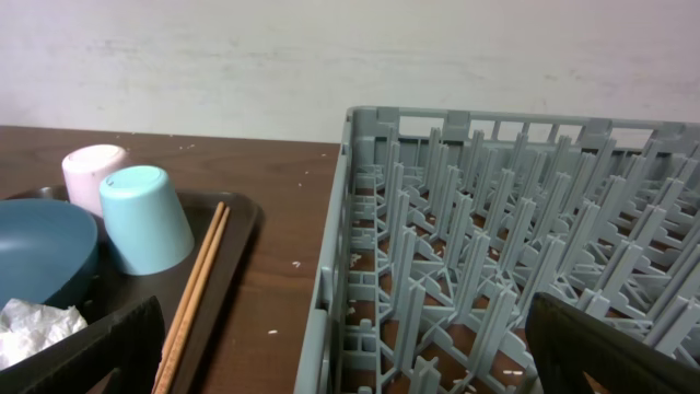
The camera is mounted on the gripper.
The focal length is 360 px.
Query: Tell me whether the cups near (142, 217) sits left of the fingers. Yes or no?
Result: Yes
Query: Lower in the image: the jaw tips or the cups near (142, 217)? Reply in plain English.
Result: In the image, the jaw tips appear lower than the cups near (142, 217).
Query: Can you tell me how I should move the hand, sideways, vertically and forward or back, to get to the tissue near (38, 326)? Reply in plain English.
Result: Looks like 7.8 inches to the left, 3.9 inches down and 3.8 inches forward.
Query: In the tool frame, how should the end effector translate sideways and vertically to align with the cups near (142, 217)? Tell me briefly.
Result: Go 7.0 inches to the left and 2.9 inches down.
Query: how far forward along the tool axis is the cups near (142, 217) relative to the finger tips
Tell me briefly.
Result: Something like 7.7 inches.
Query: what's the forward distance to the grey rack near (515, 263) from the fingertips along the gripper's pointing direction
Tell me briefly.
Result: The grey rack near (515, 263): 8.1 inches.
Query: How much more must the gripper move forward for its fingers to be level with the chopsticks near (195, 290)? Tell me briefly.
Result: That'd be 6.7 inches.
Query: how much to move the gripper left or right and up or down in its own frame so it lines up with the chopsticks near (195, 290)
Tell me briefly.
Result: Go 5.2 inches to the left and 5.1 inches down.
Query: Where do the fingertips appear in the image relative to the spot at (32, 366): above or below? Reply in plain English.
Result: In the image, the fingertips are above the spot at (32, 366).
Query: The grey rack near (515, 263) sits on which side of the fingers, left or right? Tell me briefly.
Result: I'm going with right.
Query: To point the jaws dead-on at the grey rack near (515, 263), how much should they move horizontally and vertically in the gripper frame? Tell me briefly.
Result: You'd move 6.2 inches to the right and 4.9 inches down.
